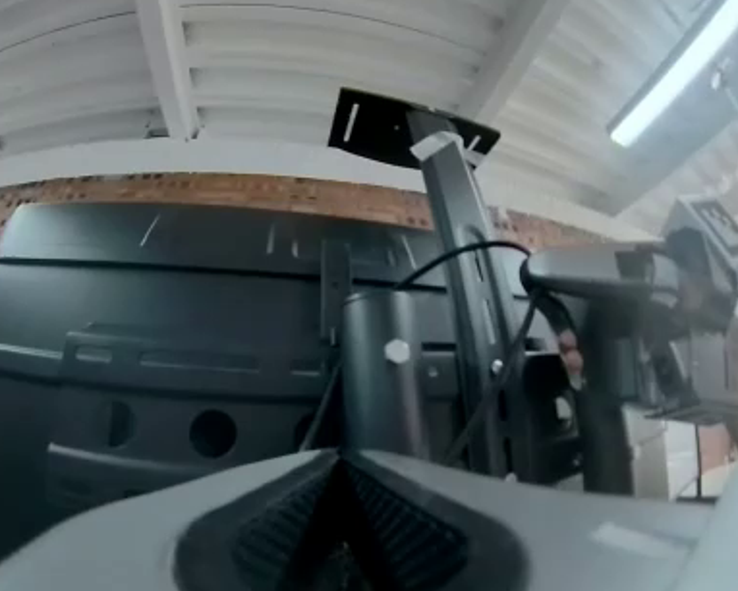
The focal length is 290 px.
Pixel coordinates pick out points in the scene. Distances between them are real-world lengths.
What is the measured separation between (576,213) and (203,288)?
2299mm

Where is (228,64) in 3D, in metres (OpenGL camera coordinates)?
(-0.580, 1.047, -1.024)

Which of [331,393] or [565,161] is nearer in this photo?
[331,393]

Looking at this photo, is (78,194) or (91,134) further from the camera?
(91,134)

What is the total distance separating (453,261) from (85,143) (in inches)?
76.71

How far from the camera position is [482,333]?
9.35 inches

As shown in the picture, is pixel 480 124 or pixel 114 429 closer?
pixel 114 429

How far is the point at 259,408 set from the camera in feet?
0.546

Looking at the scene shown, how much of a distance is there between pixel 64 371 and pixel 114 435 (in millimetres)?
56

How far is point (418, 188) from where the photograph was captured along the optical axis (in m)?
1.422

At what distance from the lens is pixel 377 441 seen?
0.141 m

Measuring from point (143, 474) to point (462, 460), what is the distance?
21.5cm

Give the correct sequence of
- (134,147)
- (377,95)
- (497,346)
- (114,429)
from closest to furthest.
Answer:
(114,429)
(497,346)
(377,95)
(134,147)

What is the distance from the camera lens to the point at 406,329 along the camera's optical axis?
166 mm

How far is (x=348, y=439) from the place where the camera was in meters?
0.152

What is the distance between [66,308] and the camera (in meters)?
0.203

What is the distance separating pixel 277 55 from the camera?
1.042 metres

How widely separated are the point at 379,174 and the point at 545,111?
1.001 meters

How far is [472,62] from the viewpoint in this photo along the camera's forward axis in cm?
118.6

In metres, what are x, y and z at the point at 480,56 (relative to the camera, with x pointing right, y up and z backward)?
(0.555, 1.114, -1.158)

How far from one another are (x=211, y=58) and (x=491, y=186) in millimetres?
1570

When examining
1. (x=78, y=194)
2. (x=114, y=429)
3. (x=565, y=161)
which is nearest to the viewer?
(x=114, y=429)

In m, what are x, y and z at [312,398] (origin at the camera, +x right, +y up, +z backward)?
(-0.036, -0.067, -0.180)
